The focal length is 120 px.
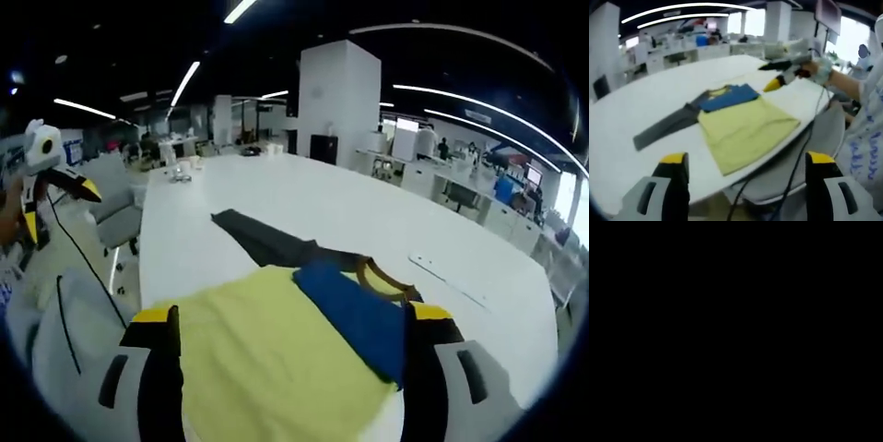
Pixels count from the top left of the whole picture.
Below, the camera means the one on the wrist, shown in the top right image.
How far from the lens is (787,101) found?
56.7 centimetres

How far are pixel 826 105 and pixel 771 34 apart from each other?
431.5 centimetres

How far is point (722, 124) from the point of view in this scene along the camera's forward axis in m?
0.434

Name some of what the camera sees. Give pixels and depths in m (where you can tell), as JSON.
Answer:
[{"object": "grey chair", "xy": [785, 169]}, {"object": "white table", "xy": [632, 108]}, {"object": "grey sleeve", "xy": [665, 127], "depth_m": 0.410}, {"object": "long-sleeved garment", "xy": [744, 127], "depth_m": 0.426}, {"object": "blue chest panel", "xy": [730, 96], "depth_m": 0.585}]

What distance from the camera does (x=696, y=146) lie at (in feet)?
1.173

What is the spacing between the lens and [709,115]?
47.6 cm

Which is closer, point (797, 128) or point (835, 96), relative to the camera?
point (797, 128)

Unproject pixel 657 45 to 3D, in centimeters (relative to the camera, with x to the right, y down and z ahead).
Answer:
(-400.4, -307.9, 412.7)

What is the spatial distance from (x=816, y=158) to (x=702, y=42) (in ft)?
9.255

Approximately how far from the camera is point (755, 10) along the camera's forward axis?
13.268 ft

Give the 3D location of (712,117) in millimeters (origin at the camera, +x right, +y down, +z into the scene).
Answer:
(-94, 28, 465)

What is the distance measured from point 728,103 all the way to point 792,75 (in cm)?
32.8

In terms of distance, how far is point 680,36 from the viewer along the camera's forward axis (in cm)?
449.6

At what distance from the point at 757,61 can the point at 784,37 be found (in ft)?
12.146

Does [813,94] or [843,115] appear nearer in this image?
[843,115]

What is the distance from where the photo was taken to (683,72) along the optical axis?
885mm

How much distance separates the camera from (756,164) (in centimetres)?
31.3

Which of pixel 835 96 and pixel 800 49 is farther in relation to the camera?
pixel 835 96
